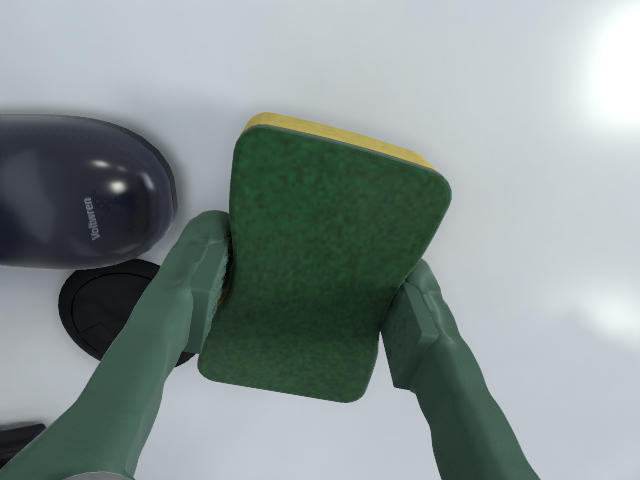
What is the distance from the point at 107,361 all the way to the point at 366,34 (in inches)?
5.47

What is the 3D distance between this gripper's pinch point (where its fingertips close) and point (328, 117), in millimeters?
68

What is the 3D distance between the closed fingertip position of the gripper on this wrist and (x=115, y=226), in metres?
0.08

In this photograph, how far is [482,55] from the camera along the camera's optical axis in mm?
151

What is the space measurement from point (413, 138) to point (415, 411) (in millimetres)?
174

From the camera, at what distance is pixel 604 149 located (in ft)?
0.56

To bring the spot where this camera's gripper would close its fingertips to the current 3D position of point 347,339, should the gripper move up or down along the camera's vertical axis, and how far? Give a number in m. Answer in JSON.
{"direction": "down", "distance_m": 0.023}

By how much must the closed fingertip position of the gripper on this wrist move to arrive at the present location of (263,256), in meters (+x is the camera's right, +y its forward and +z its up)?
(-0.013, -0.019, 0.006)

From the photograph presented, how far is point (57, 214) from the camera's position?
13.8 centimetres

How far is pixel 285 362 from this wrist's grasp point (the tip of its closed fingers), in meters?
0.03

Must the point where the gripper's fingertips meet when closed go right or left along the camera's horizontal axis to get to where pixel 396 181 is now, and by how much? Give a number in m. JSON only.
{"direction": "right", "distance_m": 0.025}

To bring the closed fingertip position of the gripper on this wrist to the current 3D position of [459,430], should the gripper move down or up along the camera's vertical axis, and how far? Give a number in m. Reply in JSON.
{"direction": "down", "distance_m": 0.030}

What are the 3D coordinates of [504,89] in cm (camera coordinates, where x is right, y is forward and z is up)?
(7.6, 15.7, 6.2)

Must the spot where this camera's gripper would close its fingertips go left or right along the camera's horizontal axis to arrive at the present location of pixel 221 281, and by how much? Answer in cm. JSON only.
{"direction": "left", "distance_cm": 2.6}

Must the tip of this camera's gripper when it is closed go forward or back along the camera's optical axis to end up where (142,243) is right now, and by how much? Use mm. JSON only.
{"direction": "forward", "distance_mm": 24}

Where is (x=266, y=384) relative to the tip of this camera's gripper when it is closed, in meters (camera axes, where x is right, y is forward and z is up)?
(-0.016, 0.007, -0.043)

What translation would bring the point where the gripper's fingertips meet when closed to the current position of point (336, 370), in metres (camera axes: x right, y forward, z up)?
(0.010, 0.004, -0.037)

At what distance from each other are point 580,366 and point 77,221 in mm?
276

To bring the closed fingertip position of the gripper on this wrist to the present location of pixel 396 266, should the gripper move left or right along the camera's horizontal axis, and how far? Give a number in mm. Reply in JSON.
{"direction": "right", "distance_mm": 28}

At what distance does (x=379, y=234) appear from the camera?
115mm
